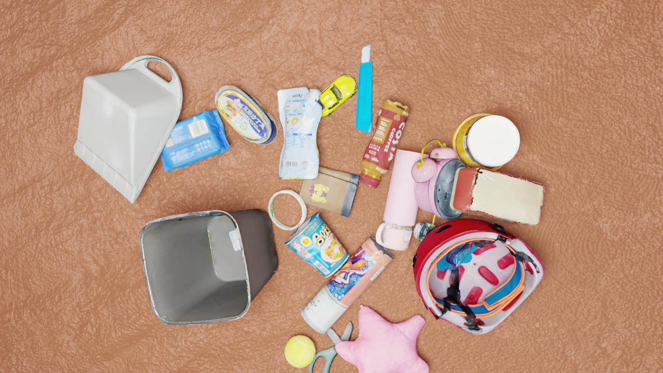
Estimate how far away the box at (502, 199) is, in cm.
88.6
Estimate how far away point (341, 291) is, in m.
0.944
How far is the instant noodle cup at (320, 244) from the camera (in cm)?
97.4
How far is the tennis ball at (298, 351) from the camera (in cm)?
100.5
